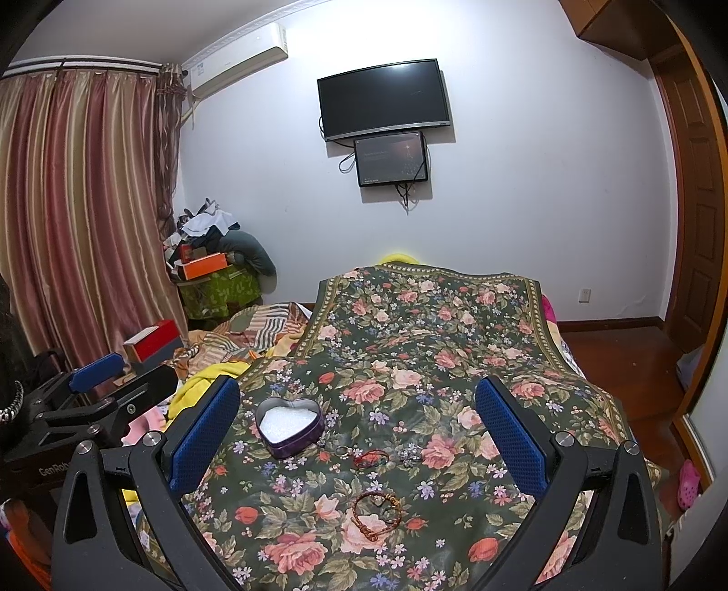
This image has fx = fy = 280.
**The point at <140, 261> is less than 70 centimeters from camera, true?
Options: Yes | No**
No

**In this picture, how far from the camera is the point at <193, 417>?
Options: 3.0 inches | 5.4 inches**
3.0 inches

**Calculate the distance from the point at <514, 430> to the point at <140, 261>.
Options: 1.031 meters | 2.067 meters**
2.067 meters

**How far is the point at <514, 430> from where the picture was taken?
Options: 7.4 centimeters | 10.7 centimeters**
7.4 centimeters

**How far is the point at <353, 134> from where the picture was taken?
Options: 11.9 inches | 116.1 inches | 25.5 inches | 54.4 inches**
54.4 inches

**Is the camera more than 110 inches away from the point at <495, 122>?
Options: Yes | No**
No

